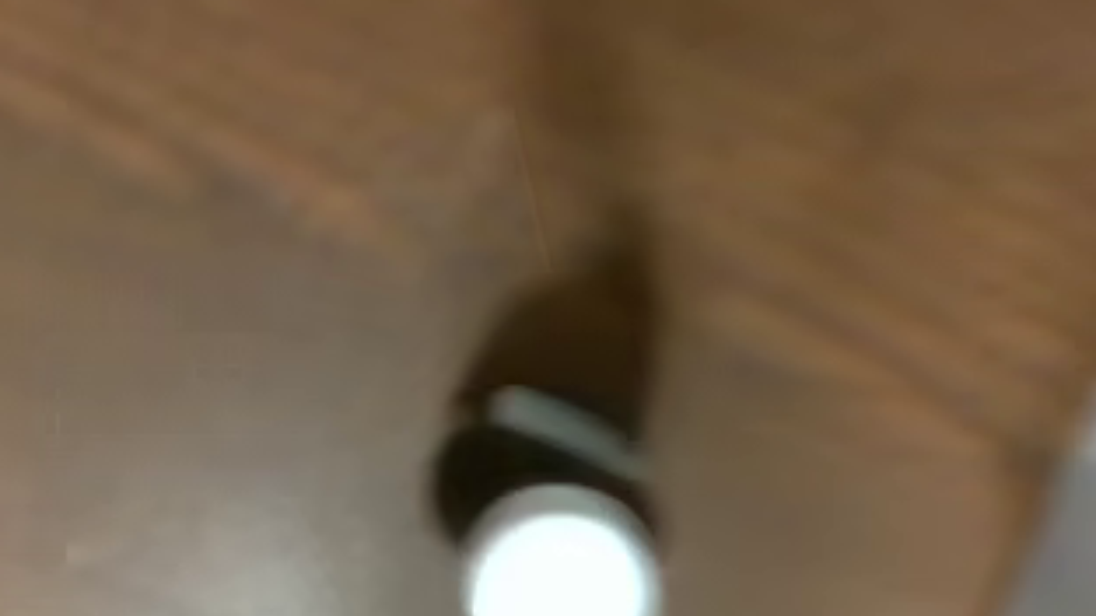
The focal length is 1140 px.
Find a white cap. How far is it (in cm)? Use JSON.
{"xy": [558, 582], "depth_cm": 19.3}
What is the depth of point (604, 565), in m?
0.190
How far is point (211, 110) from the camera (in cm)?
28.0
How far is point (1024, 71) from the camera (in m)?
0.286
